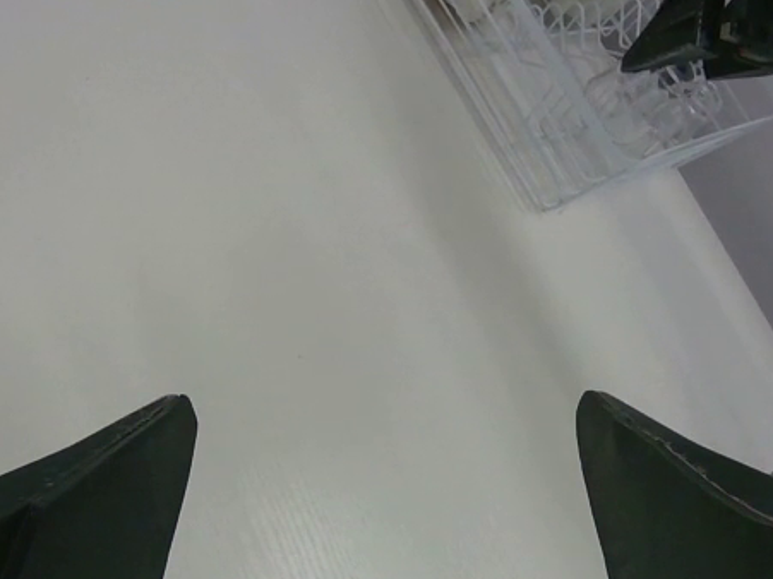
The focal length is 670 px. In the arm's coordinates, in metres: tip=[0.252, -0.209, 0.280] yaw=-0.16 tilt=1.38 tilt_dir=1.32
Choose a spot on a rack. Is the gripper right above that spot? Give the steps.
Rack: at (578, 101)
Going straight down, the gripper lands at: (168, 565)
Error right in the picture ≈ 0.234 m
Error up in the picture ≈ 0.340 m
Picture right, in the arm's axes = (cos(yaw), sin(yaw)) = (cos(-0.16), sin(-0.16)) = (0.987, -0.159)
Picture up, in the arm's axes = (-sin(yaw), cos(yaw)) = (0.159, 0.987)
Move = error right · picture right + error up · picture up = 0.234 · (0.987, -0.159) + 0.340 · (0.159, 0.987) = (0.285, 0.298) m
Goal = tip + move = (0.252, -0.209) + (0.285, 0.298) = (0.537, 0.089) m
Distance to move = √(0.285² + 0.298²) = 0.412 m
Lined up (within 0.02 m)? 0.412 ≥ 0.02, so no
